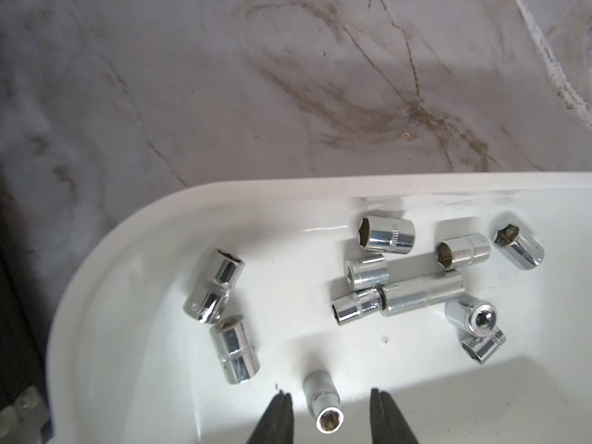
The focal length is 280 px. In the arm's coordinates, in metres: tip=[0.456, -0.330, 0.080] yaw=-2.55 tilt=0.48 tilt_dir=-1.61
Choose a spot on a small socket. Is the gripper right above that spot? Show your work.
Small socket: at (325, 404)
Going straight down, the gripper lands at: (303, 340)
Offset right in the picture ≈ 0.007 m
Offset up in the picture ≈ -0.022 m
Picture right, in the arm's axes = (cos(yaw), sin(yaw)) = (cos(-2.55), sin(-2.55)) = (-0.830, -0.558)
Picture up, in the arm's axes = (-sin(yaw), cos(yaw)) = (0.558, -0.830)
Move = offset right × picture right + offset up × picture up = 0.007 × (-0.830, -0.558) + (-0.022) × (0.558, -0.830) = (-0.018, 0.014) m
Goal = tip + move = (0.456, -0.330) + (-0.018, 0.014) = (0.438, -0.316) m
Distance to move = √((-0.018)² + 0.014²) = 0.023 m
Lined up (within 0.02 m)? 0.023 ≥ 0.02, so no
